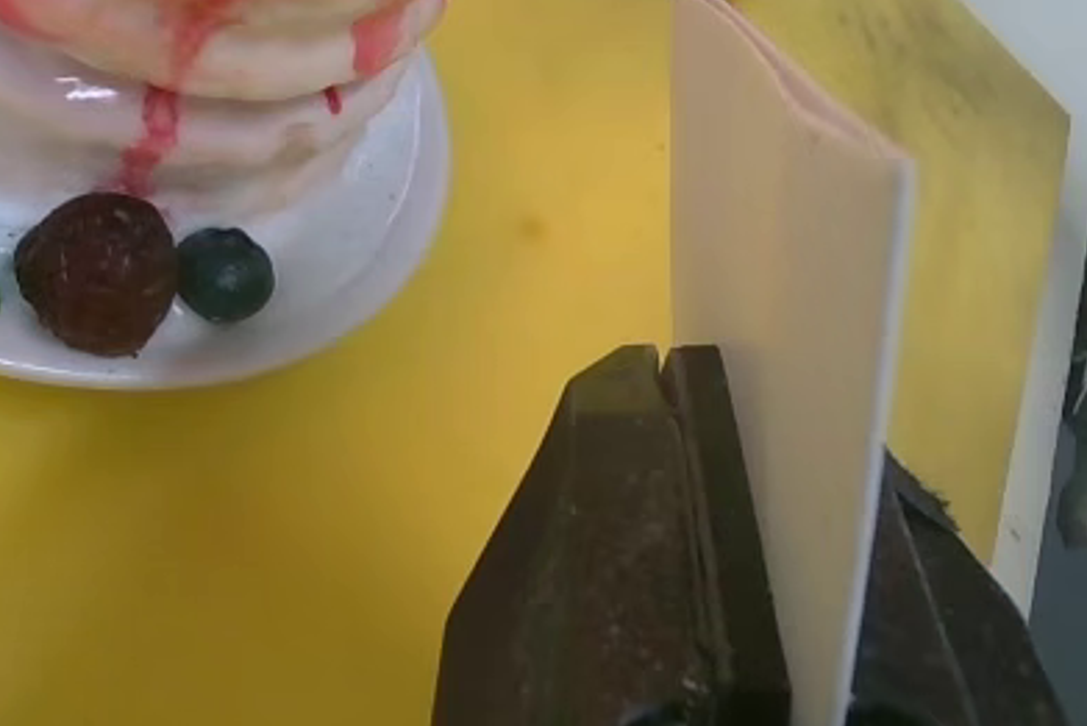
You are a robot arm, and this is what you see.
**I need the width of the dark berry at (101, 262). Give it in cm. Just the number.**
1.7

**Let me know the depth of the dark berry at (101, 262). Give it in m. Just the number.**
0.124

